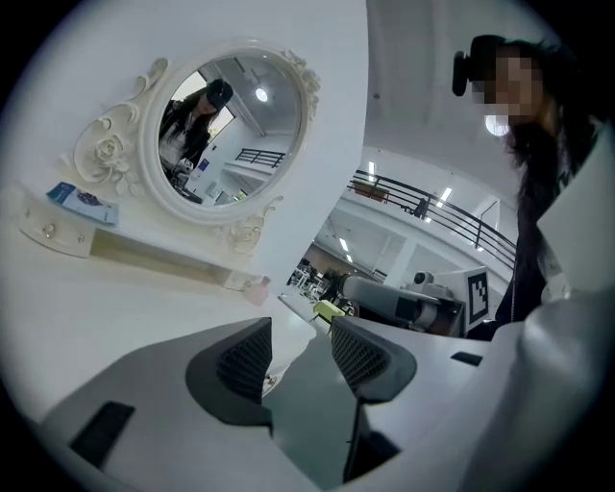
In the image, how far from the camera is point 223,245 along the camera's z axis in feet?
1.589

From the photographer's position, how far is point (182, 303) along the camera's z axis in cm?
24.5

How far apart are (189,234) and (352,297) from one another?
1.523ft

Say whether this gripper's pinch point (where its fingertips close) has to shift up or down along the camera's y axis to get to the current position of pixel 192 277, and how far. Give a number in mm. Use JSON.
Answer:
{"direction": "down", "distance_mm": 41}

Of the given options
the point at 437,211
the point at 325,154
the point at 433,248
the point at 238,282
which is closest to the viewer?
the point at 238,282

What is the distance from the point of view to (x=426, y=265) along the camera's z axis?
2.397 meters

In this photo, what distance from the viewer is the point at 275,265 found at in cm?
83.5

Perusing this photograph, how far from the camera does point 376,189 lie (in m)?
3.021

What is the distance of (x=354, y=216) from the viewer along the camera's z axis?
307.5 cm

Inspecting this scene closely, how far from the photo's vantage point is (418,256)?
2386mm

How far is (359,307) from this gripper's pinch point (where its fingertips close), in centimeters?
4.8

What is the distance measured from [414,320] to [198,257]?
0.425 m

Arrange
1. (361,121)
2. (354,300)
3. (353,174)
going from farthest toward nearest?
1. (353,174)
2. (361,121)
3. (354,300)

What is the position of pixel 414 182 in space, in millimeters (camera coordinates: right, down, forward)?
(3558, -2067, 3879)

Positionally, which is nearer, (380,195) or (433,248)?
(433,248)

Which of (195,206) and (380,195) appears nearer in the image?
(195,206)

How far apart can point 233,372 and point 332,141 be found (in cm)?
90.9

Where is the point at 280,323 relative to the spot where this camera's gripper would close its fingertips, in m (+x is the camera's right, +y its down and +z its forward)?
(-0.097, 0.217, 0.351)

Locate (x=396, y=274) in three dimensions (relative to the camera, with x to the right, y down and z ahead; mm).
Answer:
(1541, 499, 2215)

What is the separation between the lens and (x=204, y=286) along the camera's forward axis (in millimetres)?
360

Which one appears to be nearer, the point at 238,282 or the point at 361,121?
the point at 238,282

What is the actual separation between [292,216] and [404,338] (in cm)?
72.3

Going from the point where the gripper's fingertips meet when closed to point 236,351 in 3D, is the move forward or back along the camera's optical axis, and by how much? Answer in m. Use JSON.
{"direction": "back", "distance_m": 0.041}

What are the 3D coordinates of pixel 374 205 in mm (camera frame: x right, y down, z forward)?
(1421, -832, 2796)

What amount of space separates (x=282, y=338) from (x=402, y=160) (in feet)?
18.040

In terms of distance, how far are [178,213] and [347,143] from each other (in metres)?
1.004

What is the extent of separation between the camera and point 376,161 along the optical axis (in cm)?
433.5
